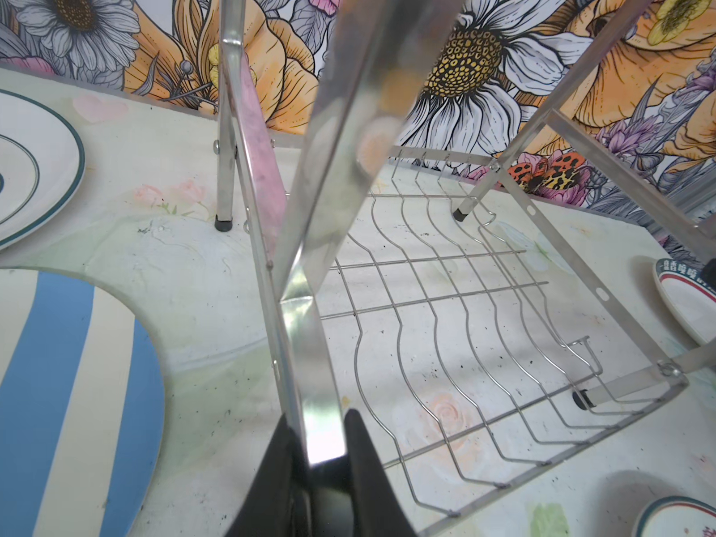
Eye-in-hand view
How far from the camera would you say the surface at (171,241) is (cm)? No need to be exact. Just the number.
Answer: 24
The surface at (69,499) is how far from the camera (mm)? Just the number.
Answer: 140
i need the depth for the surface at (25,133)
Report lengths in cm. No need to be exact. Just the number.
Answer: 23
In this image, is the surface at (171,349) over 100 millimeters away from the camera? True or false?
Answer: True
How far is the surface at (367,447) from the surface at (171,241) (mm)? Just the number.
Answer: 241
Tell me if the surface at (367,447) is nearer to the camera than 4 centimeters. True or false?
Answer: False
